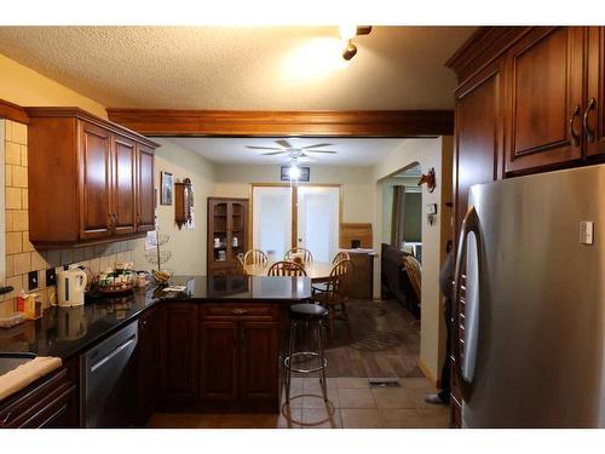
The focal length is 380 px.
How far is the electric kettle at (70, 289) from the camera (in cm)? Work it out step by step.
Edges: (71, 266), (71, 306)
Physical span: about 25.4 cm
Span in the image = 306 - 266 = 40 px
Distance = focal length * physical span / span in the image = 380 * 25.4 / 40 = 241.3 cm
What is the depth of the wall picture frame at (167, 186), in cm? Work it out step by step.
Edges: (166, 172), (166, 205)
Physical span: about 39.1 cm
Span in the image = 205 - 172 = 33 px
Distance = focal length * physical span / span in the image = 380 * 39.1 / 33 = 450.2 cm
